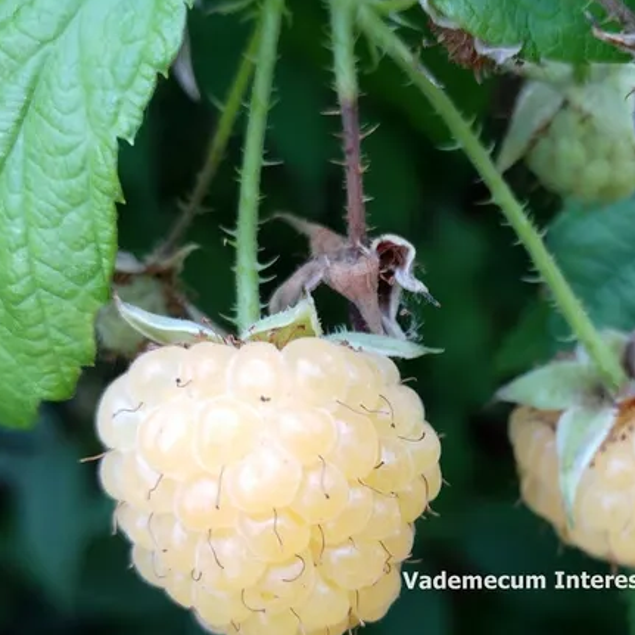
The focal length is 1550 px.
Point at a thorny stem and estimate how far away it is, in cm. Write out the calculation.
Pixel: (498, 195)
Edges: (366, 6), (622, 383)
Size in the image = √((622 - 366)² + (383 - 6)²) = 456 px
True size ≈ 2.9 cm
Distance = focal length × true size / size in the image = 1550 × 2.9 / 456 = 9.9 cm
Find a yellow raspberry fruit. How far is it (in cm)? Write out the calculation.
Pixel: (268, 485)
Edges: (100, 402), (410, 553)
Size in the image = √((410 - 100)² + (553 - 402)²) = 345 px
True size ≈ 2.0 cm
Distance = focal length × true size / size in the image = 1550 × 2.0 / 345 = 9.0 cm
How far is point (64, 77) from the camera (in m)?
0.09
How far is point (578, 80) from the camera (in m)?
0.11
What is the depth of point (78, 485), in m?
0.16
